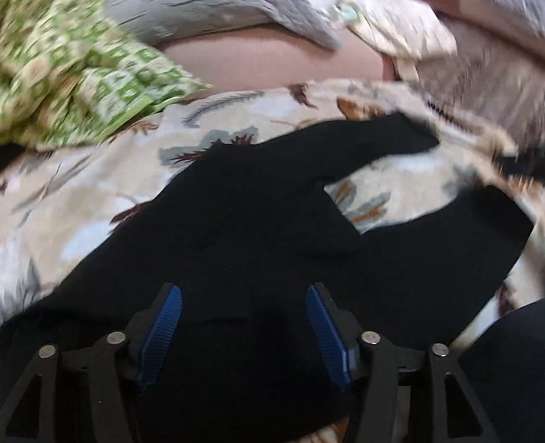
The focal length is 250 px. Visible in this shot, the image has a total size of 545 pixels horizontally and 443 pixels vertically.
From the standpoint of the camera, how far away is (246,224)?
198 millimetres

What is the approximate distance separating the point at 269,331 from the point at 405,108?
53.8 centimetres

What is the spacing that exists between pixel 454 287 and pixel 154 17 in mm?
658

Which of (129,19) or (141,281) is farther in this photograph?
(129,19)

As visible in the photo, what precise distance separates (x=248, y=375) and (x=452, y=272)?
7.05 inches

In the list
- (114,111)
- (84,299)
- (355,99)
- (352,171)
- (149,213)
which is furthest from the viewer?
(355,99)

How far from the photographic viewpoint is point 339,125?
328 millimetres

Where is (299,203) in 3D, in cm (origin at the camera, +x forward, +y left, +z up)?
(21.9, -2.3, 1.5)

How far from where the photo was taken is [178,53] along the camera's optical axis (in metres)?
0.462

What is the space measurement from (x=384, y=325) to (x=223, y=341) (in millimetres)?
103

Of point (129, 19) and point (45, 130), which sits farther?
point (129, 19)

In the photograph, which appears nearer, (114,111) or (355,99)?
(114,111)

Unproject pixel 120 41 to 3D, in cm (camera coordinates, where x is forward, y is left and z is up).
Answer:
(35.7, 30.2, 38.1)

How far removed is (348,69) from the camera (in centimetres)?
60.7

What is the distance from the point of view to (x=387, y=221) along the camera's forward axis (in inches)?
9.09

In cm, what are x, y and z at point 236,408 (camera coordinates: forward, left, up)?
(10.8, 1.6, -10.0)

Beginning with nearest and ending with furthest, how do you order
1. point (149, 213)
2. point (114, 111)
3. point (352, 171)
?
1. point (149, 213)
2. point (352, 171)
3. point (114, 111)

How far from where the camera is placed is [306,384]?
12.1 cm

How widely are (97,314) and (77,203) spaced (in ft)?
0.445

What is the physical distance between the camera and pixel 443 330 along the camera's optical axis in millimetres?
140

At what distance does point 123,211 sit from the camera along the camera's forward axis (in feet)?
0.730

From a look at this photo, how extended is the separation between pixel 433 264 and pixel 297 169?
0.514ft

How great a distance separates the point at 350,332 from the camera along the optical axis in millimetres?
82
